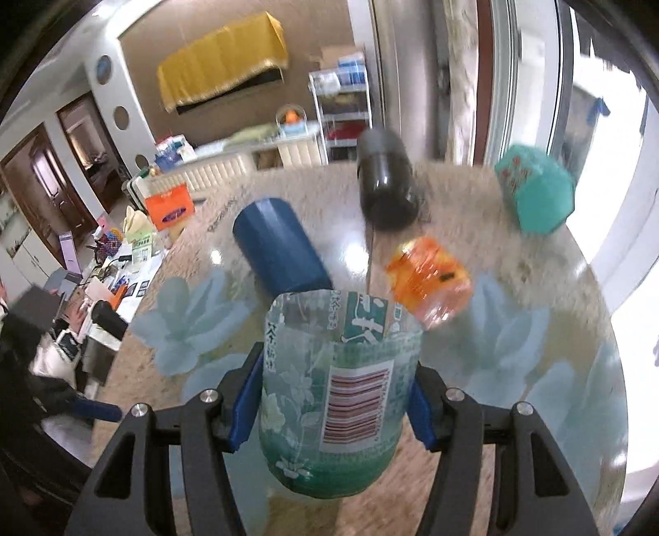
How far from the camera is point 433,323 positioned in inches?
9.35

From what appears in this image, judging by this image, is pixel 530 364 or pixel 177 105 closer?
pixel 530 364

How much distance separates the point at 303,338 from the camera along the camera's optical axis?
0.253 feet

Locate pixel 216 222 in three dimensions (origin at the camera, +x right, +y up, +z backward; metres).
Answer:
(-0.211, 0.106, -0.415)

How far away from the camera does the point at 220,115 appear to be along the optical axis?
1666 mm

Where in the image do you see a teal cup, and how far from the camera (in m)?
[536,189], 0.228 m

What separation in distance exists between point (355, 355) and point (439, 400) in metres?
0.04

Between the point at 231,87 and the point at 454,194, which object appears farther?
the point at 231,87

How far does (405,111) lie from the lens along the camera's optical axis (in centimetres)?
118.6

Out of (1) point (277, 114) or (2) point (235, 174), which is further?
(2) point (235, 174)

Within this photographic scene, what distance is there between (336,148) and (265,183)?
1.36 metres

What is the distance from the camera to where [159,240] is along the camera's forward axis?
863mm

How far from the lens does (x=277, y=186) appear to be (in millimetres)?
452

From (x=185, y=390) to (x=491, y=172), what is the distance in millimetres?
616

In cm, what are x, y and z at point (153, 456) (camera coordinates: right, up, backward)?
(-5.4, -5.3, -4.8)

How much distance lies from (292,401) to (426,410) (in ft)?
0.15

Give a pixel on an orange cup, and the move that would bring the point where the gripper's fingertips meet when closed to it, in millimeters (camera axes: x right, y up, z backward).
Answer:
[428, 285], offset (82, 33, -80)

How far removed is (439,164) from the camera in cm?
42.7

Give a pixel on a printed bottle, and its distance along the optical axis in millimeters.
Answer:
(335, 396), 73 millimeters

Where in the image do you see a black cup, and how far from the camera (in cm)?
[384,181], 29.1 cm

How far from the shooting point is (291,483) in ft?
0.25
